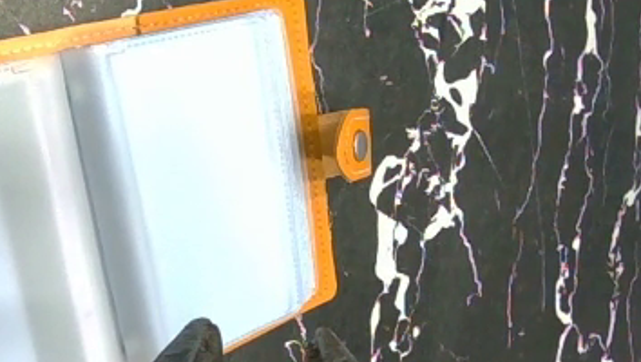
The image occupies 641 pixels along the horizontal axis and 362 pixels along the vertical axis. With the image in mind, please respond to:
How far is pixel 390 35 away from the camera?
11.20 inches

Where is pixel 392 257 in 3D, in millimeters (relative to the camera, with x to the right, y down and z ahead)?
(27, 30, 299)

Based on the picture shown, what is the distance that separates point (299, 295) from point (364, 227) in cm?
4.6

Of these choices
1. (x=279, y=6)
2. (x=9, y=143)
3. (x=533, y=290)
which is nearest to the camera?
(x=9, y=143)

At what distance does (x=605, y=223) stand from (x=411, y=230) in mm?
156

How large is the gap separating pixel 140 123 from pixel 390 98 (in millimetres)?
111

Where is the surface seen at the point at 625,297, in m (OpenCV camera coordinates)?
(0.169, 0.066, 0.441)

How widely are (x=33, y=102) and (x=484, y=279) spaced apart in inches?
8.65

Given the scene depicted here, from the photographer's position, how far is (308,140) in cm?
24.9

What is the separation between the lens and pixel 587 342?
1.373ft

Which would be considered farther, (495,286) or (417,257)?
(495,286)

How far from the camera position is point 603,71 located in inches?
15.42

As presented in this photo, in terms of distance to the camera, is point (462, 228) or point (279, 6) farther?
point (462, 228)

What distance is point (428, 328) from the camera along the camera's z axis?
1.051 ft

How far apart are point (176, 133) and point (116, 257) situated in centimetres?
3.7

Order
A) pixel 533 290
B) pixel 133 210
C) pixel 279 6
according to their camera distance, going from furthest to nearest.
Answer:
pixel 533 290 > pixel 279 6 > pixel 133 210

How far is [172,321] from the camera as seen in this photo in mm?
217

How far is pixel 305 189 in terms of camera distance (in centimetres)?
24.9

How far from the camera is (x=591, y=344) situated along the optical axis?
421 mm

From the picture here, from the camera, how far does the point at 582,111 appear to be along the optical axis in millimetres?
384

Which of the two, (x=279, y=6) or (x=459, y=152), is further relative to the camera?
(x=459, y=152)

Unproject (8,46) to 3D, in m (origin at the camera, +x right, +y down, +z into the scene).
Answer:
(-0.075, -0.032, 0.187)

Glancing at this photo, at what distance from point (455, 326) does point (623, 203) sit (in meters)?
0.146
